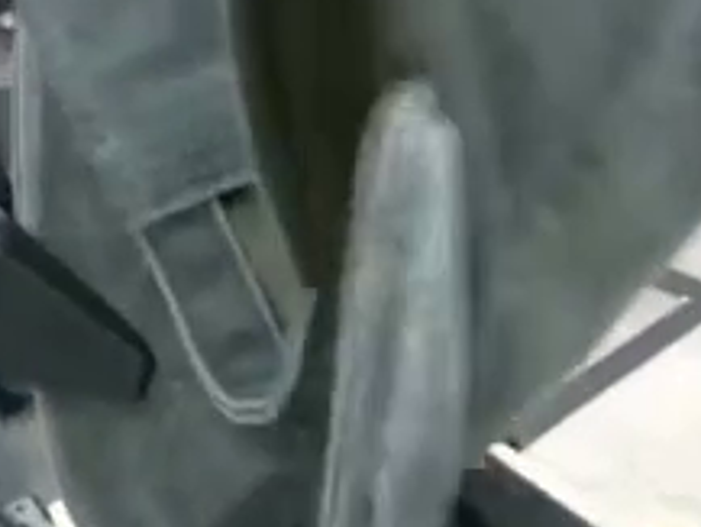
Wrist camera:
Report the depth value at pixel column 689, row 470.
1: 437 mm
2: 905 mm
3: 211 mm
4: 1874 mm
4
How far back from the lens is pixel column 457, row 279?
1: 87 mm
2: 38 mm
3: 25 mm
4: 58 mm
1
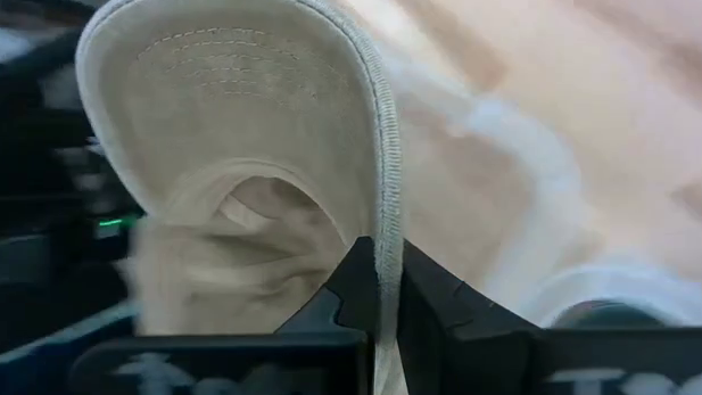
Report the depth value at pixel column 420, row 312.
1: 108 mm
2: 76 mm
2
How far back from the lens is pixel column 679, row 277?
1: 661 mm
2: 461 mm
3: 224 mm
4: 321 mm
3
